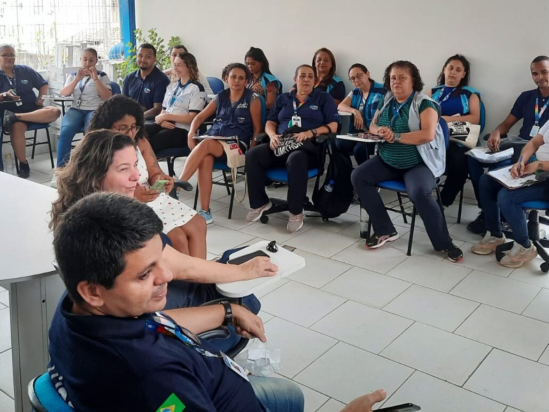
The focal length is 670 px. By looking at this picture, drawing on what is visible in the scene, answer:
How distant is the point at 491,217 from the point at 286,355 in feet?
6.45

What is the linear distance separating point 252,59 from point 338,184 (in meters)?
1.68

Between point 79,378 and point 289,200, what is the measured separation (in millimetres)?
3563

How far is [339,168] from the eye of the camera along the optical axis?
4.95 meters

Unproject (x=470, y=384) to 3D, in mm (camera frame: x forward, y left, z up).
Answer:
(2722, -803, -731)

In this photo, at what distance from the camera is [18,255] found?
2.19m

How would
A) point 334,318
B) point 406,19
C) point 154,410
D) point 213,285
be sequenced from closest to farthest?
point 154,410 < point 213,285 < point 334,318 < point 406,19

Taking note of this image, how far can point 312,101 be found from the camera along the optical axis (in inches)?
197

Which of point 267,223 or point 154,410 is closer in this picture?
point 154,410

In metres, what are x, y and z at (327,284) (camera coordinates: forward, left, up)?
(3.76, -0.30, -0.45)

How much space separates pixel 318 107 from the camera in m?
4.99

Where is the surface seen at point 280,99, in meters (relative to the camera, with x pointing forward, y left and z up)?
(5.13, -0.05, 0.82)

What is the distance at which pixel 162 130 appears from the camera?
219 inches

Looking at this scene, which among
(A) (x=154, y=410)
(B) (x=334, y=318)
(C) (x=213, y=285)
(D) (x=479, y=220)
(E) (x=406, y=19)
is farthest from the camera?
(E) (x=406, y=19)

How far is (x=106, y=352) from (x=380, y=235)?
3.32 m

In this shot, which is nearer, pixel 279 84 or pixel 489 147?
pixel 489 147

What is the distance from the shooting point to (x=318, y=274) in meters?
3.92

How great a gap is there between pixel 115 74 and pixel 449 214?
14.3 ft

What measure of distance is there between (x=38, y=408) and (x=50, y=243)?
1.07m

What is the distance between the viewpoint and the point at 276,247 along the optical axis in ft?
7.11

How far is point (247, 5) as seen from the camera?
6.59 m

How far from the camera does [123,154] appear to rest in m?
2.37

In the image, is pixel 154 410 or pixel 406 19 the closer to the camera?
pixel 154 410
